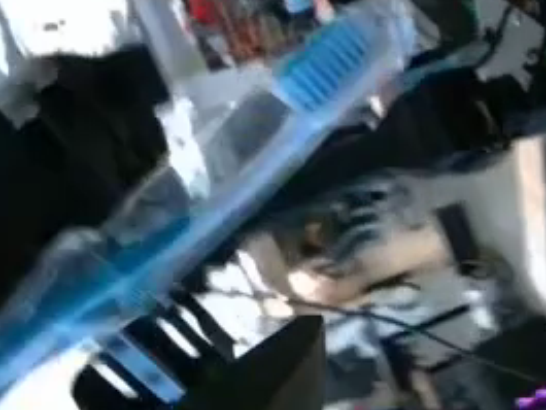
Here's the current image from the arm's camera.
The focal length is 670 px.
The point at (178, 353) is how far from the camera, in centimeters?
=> 27.2 cm
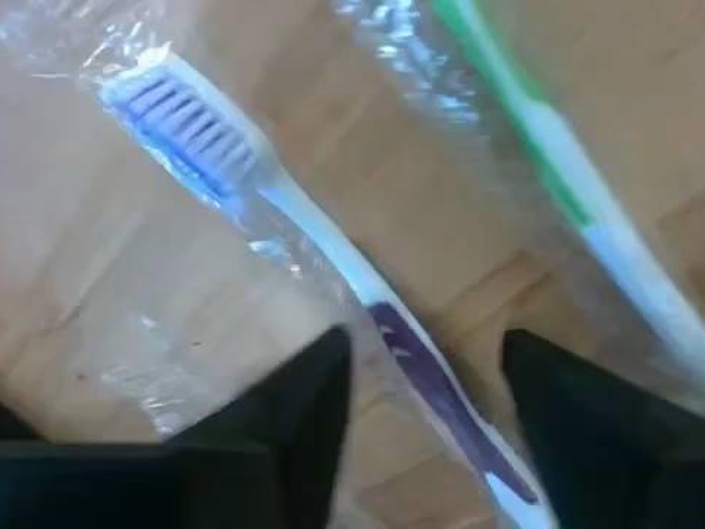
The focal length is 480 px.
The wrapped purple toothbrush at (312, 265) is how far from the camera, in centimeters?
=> 7.6 cm
